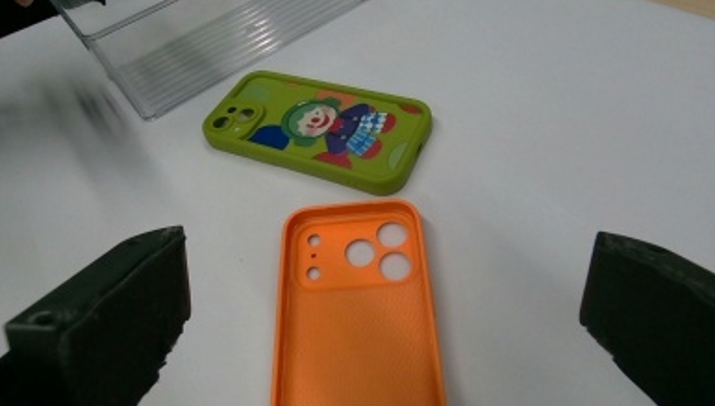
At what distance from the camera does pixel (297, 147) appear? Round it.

It's 26 cm away.

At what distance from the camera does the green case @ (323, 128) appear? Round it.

It's 27 cm away.

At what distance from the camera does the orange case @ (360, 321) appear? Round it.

It's 20 cm away.

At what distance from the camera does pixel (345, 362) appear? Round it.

It's 19 cm away.

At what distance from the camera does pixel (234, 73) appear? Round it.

It's 34 cm away.

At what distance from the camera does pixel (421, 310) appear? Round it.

It's 20 cm away.

